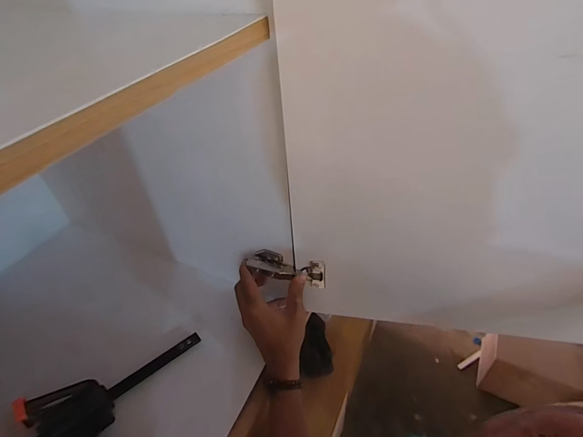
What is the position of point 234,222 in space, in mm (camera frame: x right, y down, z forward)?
(-94, 7, 559)

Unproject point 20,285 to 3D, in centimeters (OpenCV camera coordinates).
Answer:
(-58.0, 14.4, 72.8)

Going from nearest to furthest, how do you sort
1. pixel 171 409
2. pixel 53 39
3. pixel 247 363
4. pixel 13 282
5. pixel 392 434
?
1. pixel 53 39
2. pixel 171 409
3. pixel 247 363
4. pixel 13 282
5. pixel 392 434

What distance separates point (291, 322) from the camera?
476 mm

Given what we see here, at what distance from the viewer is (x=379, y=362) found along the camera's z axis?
8.289 feet

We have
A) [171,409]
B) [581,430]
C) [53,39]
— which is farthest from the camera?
[581,430]

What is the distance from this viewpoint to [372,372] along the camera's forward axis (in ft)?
8.14

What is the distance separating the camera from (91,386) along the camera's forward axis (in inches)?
18.53

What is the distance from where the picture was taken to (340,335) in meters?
1.97

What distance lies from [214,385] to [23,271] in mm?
531

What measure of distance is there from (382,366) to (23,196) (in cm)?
247.5

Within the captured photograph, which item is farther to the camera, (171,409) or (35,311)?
(35,311)

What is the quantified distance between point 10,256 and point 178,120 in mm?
516

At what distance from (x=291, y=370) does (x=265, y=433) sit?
9.0 centimetres

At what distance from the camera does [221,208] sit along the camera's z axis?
1.814 feet

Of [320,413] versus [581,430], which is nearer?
[581,430]

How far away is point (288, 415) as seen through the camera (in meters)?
0.46

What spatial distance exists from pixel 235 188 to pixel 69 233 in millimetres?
549

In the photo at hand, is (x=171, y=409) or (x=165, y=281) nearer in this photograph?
(x=171, y=409)

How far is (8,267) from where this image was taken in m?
0.70

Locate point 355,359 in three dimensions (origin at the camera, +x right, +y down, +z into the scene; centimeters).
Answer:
(37.9, 84.2, 202.8)

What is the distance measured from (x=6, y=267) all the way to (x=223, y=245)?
0.49 m

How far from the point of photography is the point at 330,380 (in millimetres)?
1661
